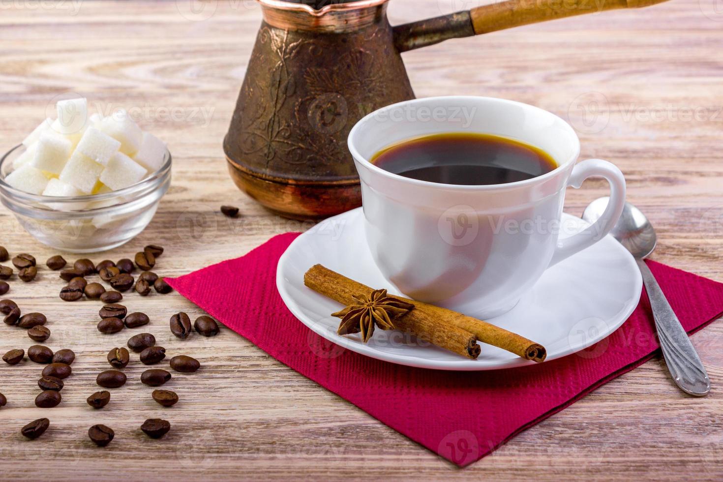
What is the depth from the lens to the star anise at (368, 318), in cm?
66.4
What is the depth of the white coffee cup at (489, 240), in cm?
66.6
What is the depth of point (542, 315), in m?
0.68
